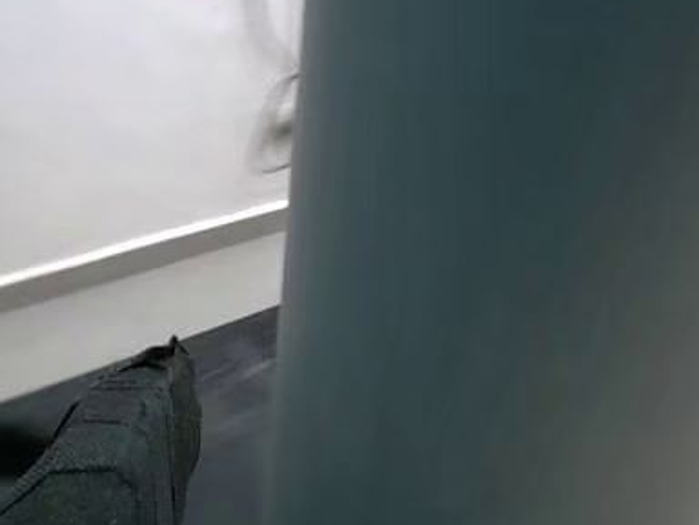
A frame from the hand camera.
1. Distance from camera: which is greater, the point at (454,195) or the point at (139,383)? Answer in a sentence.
The point at (139,383) is further.
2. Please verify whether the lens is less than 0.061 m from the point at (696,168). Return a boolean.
True
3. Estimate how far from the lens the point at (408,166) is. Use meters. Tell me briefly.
0.052 m or so.
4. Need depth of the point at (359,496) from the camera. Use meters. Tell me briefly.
0.059 m from the camera.
